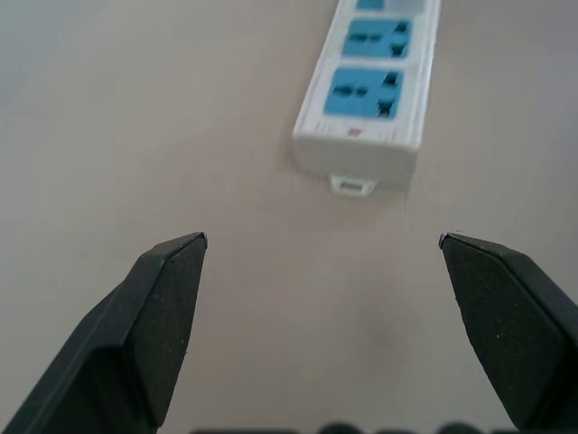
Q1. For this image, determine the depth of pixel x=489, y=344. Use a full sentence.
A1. The depth of pixel x=489, y=344 is 7.9 centimetres.

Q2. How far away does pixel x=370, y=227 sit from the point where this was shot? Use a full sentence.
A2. Pixel x=370, y=227 lies at roughly 16.1 centimetres from the camera.

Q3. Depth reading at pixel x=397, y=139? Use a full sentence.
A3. Along the camera's viewing axis, pixel x=397, y=139 is 14.7 centimetres out.

